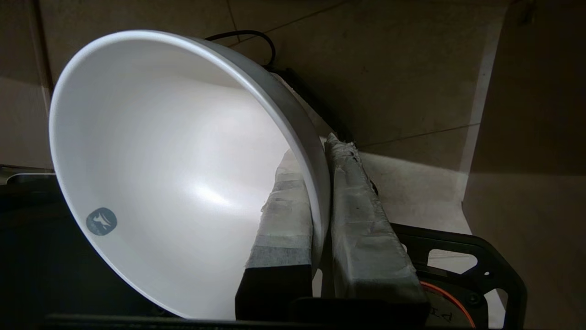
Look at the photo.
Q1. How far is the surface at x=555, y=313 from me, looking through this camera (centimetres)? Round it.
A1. 28

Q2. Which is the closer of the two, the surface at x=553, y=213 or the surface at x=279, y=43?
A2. surface at x=553, y=213

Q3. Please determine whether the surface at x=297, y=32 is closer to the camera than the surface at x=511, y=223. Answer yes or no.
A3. No

